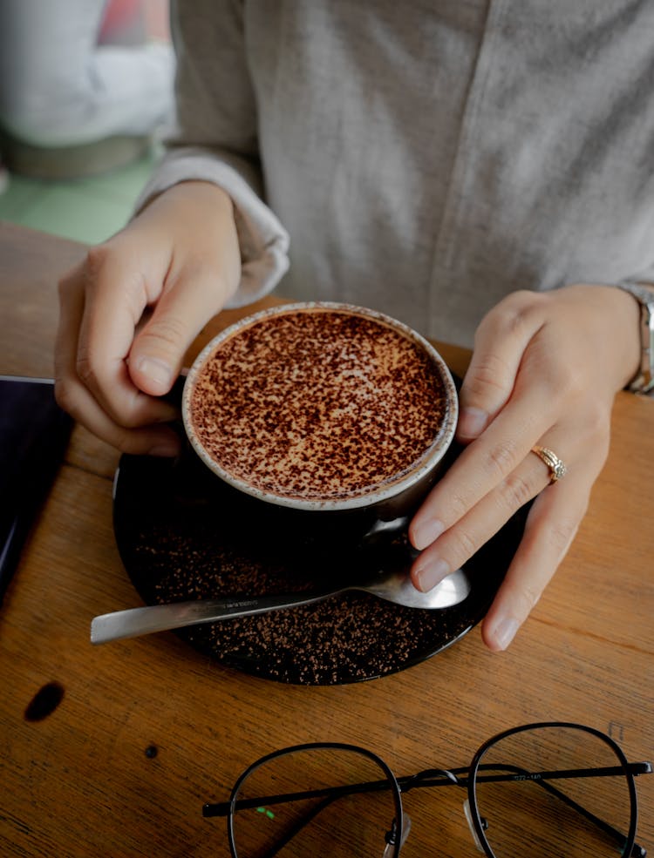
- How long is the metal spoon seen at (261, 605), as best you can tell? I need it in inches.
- 5.1 in
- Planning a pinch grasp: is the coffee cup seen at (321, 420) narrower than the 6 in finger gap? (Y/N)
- Y
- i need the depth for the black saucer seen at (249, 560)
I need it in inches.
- 12.0 in
